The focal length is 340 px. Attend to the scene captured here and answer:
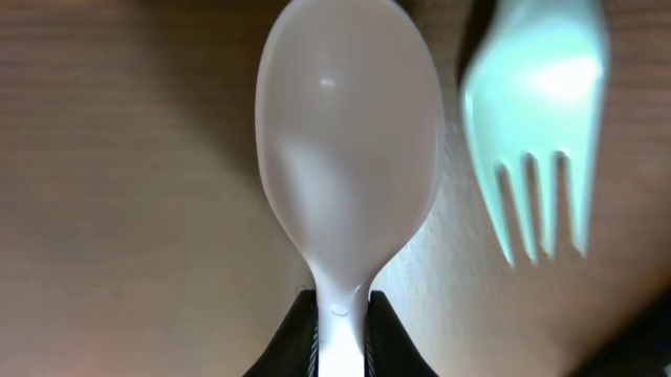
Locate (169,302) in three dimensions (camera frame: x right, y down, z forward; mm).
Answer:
(-63, 43, 127)

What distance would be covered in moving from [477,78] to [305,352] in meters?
0.06

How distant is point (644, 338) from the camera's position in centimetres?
12.7

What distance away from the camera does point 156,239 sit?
103mm

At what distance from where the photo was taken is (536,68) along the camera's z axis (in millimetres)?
60

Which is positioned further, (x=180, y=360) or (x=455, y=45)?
(x=180, y=360)

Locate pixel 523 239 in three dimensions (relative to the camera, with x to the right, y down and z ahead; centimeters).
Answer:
(5.6, 1.5, 10.1)

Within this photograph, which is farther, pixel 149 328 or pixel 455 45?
pixel 149 328

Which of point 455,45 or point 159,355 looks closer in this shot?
point 455,45

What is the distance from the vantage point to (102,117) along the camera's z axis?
3.00 inches

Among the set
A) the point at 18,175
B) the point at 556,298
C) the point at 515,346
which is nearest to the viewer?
the point at 18,175

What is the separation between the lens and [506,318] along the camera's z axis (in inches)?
5.19

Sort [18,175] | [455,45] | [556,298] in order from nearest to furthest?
[455,45] → [18,175] → [556,298]

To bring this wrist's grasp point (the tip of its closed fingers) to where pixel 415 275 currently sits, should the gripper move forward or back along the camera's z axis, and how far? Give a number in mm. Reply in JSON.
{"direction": "forward", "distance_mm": 18}

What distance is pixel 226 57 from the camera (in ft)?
0.22

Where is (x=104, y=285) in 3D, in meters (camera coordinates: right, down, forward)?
(-0.083, 0.034, 0.120)

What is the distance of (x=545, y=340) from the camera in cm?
14.3

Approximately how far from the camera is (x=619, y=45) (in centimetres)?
6.5

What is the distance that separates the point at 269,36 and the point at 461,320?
12.3 centimetres

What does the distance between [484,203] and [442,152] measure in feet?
0.08

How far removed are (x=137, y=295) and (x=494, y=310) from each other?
133 mm

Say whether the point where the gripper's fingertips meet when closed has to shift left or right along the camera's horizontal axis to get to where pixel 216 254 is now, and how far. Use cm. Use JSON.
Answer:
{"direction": "left", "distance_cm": 3.7}

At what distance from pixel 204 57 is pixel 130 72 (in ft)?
0.06

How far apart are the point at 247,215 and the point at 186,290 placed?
4.8 cm

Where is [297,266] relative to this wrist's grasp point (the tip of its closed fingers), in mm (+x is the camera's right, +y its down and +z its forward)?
(-12, -8, 16)

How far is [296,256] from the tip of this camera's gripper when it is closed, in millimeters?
21

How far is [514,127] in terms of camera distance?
7.1cm
